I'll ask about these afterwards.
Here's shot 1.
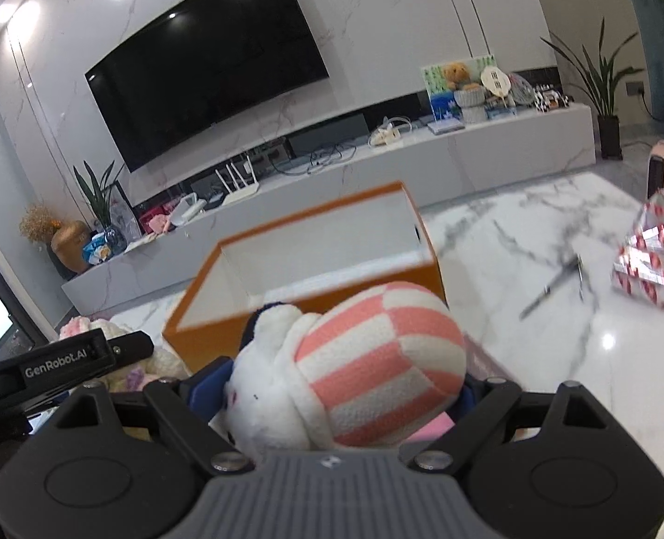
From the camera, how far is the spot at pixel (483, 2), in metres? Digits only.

1.21

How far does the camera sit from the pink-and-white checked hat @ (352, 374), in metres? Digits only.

0.09

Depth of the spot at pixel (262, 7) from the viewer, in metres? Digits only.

1.23

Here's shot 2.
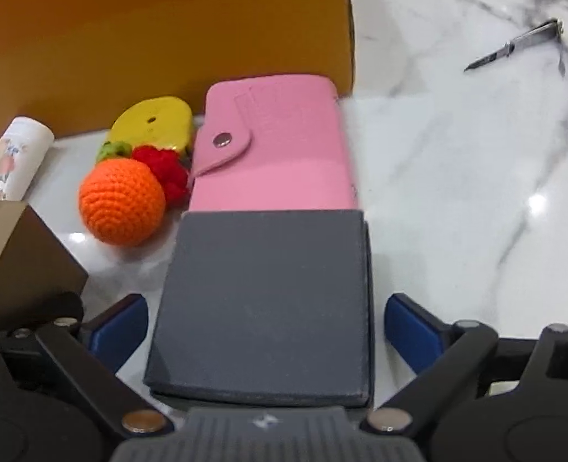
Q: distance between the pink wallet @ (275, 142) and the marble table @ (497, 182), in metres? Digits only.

0.12

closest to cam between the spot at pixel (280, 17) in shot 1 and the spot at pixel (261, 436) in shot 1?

spot at pixel (261, 436) in shot 1

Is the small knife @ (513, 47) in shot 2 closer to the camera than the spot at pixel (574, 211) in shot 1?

Yes.

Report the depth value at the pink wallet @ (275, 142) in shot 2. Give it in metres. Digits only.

0.20

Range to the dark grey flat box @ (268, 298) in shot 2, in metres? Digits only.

0.14

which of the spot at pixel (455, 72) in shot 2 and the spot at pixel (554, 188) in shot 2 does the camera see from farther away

spot at pixel (455, 72) in shot 2

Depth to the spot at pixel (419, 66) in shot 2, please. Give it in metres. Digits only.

0.26

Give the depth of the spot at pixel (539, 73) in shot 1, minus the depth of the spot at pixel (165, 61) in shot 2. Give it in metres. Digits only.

1.15

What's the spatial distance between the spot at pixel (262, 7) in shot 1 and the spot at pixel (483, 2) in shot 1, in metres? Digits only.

1.07

